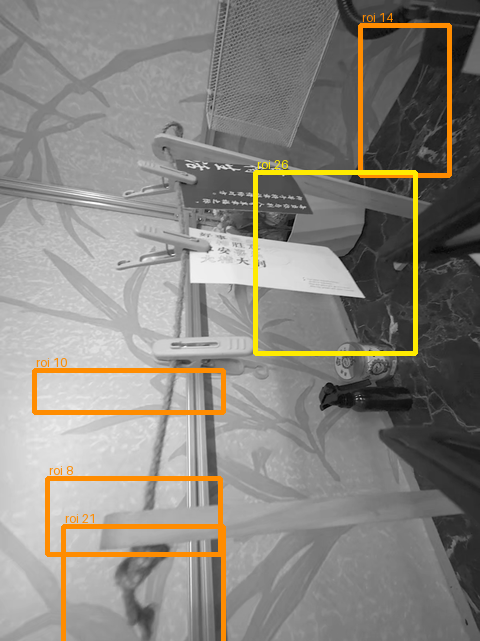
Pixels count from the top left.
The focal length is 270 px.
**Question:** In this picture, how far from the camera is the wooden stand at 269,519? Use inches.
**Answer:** The camera is 4.4 inches from the wooden stand at 269,519.

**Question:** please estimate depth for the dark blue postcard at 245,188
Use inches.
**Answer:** Roughly 13.2 inches.

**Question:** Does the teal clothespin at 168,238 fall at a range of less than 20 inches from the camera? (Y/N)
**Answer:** Y

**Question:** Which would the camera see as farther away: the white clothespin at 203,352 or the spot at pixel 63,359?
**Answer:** The spot at pixel 63,359 is further.

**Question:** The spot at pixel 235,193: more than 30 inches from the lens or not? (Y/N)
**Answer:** N

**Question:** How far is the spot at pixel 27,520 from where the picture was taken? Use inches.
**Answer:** About 14.0 inches.

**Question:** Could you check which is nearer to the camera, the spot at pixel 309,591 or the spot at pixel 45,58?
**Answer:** the spot at pixel 309,591

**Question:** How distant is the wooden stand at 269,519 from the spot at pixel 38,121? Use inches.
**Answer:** I get 35.6 inches.

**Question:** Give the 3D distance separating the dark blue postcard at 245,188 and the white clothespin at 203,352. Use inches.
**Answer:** I'd say 9.8 inches.

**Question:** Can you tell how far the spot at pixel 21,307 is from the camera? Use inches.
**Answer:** That's 22.1 inches.

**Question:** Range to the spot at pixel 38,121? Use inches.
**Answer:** Looks like 26.4 inches.

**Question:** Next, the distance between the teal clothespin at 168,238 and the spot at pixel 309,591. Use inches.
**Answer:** My estimate is 20.7 inches.

